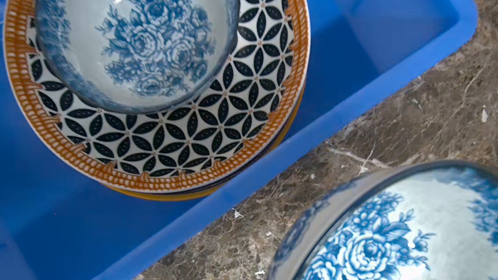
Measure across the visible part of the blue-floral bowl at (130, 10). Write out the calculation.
True size ≈ 11.6 cm
Edge pixels: (35, 10), (238, 10)
Size in pixels = 238 - 35 = 203 px
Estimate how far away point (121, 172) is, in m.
0.20
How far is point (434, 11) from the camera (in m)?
0.19
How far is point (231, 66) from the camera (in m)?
0.23
